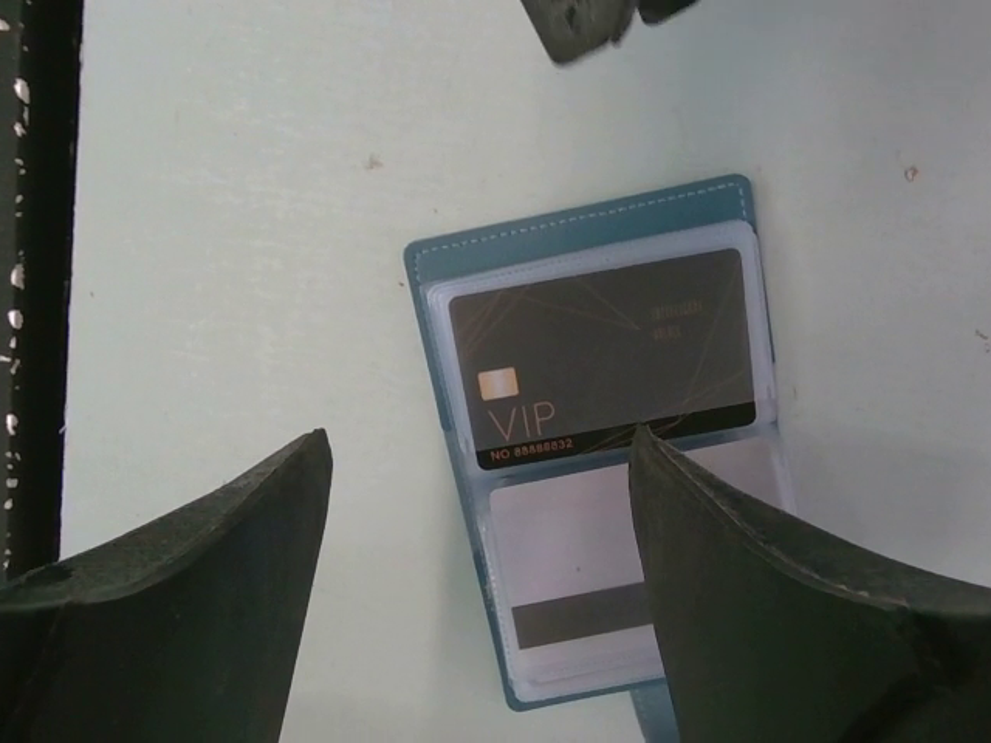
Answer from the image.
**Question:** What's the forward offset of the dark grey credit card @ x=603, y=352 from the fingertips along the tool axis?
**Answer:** 0.047 m more.

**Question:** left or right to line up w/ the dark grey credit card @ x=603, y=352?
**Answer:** Right, I think.

